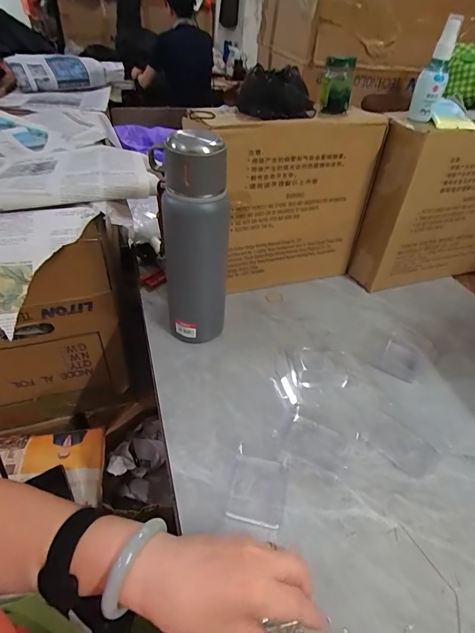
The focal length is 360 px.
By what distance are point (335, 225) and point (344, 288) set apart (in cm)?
11.9

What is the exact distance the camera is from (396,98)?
2.318 ft

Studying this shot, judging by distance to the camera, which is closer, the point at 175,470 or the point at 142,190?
the point at 175,470

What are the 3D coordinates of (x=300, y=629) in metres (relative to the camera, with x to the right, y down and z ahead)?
(0.050, 0.251, 0.288)

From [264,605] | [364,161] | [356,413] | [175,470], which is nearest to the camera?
[264,605]

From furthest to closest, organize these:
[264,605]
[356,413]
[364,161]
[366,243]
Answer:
[366,243] > [364,161] > [356,413] > [264,605]

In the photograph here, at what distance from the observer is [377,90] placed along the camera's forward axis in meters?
0.695

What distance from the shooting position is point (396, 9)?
25.70 inches

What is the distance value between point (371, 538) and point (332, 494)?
50mm

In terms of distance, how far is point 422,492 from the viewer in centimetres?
38.0

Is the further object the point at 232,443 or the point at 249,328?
the point at 249,328

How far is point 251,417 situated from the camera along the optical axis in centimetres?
43.8

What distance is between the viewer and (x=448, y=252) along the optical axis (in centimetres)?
67.1

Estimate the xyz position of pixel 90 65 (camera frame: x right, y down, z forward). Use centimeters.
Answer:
(-49.7, -84.6, 121.0)

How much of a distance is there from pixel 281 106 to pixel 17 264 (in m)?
0.415

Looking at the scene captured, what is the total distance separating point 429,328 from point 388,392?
15.5cm

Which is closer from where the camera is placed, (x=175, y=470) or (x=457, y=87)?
(x=175, y=470)

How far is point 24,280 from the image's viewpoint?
440 mm

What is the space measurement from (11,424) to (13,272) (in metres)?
0.472

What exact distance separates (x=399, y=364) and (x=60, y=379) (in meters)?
0.631

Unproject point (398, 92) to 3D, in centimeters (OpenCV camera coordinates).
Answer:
(31.3, -43.5, 69.8)

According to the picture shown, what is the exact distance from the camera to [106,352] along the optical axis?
0.714 metres

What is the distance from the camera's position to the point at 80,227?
0.489 meters
